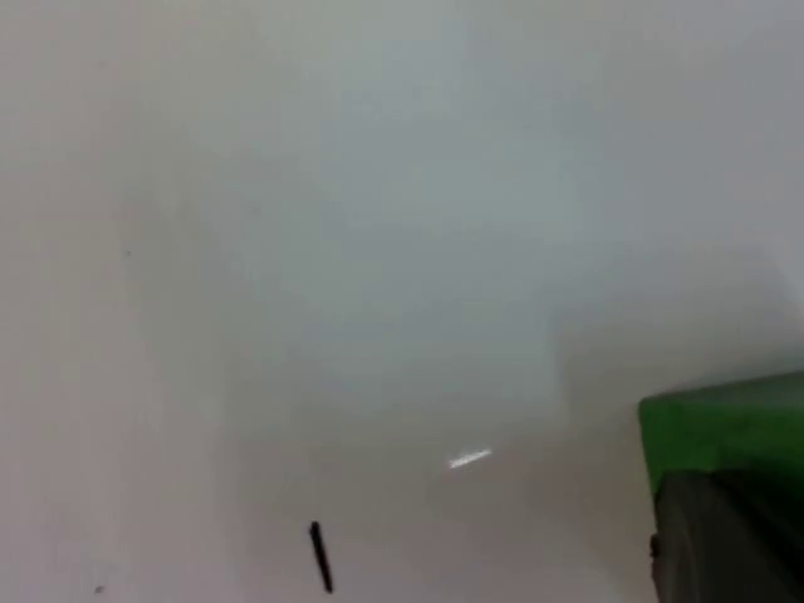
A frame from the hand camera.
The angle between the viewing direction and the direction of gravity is 14 deg.
